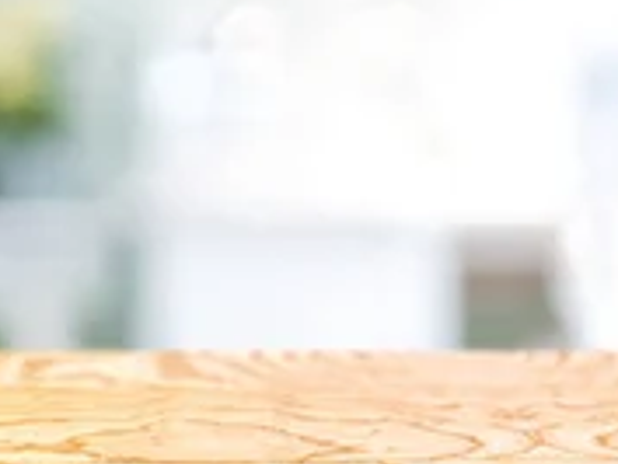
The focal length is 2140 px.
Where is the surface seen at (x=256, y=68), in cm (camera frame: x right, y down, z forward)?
(-10, -31, 412)

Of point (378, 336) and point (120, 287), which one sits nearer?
point (378, 336)

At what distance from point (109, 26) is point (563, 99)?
0.89 m

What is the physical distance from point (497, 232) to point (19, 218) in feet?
3.12

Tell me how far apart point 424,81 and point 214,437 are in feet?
8.90

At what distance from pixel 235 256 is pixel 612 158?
63 cm

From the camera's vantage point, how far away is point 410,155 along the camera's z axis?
390cm

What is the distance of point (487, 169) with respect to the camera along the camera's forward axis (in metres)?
3.94

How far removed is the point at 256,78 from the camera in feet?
13.5

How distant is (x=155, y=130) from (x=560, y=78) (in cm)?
78

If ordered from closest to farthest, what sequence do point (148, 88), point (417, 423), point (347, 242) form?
point (417, 423) < point (347, 242) < point (148, 88)

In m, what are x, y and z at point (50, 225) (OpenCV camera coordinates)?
(-0.48, -0.01, 3.96)

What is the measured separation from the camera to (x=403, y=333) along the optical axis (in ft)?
11.7

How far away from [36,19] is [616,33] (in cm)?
111

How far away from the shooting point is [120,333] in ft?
14.1

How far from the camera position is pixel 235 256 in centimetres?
355

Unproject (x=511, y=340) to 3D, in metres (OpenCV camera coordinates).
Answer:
(0.37, 0.20, 3.96)

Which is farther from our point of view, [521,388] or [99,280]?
[99,280]

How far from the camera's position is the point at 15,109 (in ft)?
13.5

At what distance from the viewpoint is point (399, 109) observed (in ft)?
13.0

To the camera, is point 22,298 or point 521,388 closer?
point 521,388

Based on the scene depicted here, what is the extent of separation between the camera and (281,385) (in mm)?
1466

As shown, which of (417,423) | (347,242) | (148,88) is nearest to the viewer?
(417,423)
